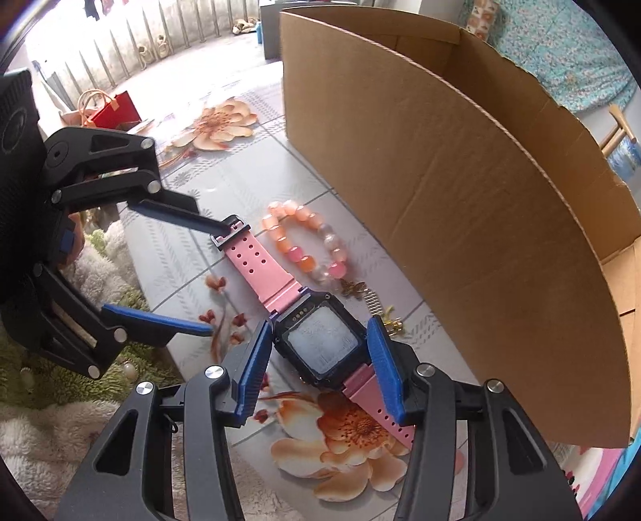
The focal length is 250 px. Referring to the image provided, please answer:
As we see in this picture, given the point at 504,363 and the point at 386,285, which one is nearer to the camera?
the point at 504,363

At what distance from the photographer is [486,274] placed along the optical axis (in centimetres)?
8.2

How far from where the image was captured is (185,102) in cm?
20.7

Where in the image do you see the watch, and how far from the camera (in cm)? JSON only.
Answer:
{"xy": [323, 347], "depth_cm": 11.6}

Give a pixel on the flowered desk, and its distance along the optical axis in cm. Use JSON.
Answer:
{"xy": [224, 180], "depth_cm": 16.9}

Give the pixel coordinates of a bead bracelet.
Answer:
[305, 245]

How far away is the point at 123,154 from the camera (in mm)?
91

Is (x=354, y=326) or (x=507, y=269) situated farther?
(x=354, y=326)

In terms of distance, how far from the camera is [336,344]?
0.116 meters

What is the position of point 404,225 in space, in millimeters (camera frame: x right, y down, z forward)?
(44, -20, 118)

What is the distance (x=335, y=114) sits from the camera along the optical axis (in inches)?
4.27

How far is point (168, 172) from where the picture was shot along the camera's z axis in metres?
0.171

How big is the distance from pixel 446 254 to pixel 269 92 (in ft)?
0.774

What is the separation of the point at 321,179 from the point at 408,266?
88 millimetres

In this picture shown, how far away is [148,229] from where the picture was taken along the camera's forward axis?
15.3cm

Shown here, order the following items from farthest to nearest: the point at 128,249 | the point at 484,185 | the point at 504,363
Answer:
the point at 128,249 → the point at 504,363 → the point at 484,185

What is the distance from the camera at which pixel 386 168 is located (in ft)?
0.340

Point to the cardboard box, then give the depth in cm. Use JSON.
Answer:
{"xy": [461, 180], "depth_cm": 7.0}

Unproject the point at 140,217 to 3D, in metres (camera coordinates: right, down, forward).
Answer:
(-0.140, -0.038, 0.155)

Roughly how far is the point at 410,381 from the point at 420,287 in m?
0.075
